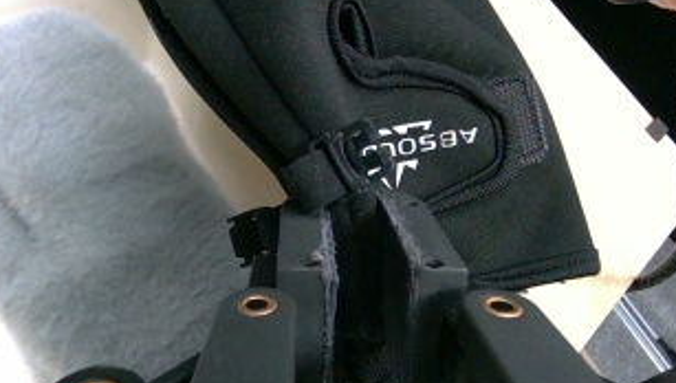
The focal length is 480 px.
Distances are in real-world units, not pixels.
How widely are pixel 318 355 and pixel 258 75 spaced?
0.174ft

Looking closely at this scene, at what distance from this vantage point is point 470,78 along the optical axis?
0.411 ft

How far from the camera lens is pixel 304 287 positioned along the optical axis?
0.076 metres

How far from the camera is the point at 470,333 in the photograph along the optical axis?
0.067 m

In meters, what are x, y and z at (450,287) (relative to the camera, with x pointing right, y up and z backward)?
(0.017, -0.015, -0.075)

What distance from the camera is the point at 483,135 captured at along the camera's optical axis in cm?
12.6

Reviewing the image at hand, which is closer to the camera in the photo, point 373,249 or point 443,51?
point 373,249

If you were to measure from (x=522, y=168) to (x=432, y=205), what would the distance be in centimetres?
3.3

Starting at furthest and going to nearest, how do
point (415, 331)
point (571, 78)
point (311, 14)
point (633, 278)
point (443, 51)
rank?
1. point (571, 78)
2. point (633, 278)
3. point (443, 51)
4. point (311, 14)
5. point (415, 331)

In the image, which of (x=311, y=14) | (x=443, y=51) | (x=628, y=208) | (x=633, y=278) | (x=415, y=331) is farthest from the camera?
(x=628, y=208)

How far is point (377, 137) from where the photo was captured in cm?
10.1

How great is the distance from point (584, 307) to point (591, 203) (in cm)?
11.6

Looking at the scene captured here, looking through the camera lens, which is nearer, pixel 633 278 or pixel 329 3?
pixel 329 3

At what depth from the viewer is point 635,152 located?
0.535 m

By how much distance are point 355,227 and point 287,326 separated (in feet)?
0.115

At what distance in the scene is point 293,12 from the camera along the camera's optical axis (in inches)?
3.77

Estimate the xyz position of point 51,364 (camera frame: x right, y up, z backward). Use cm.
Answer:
(-12.2, -7.3, -19.3)

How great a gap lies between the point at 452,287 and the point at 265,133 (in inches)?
1.78

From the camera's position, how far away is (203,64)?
0.091m

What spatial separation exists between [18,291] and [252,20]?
0.175m

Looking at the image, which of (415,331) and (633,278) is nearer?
(415,331)

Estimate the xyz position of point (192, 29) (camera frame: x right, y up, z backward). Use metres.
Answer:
(-0.028, 0.031, -0.091)

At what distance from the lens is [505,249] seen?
5.02 inches
